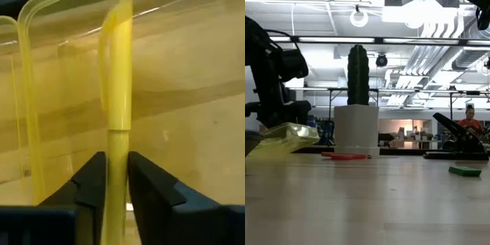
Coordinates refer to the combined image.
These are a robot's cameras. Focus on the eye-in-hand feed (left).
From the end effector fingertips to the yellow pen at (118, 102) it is 0.030m.
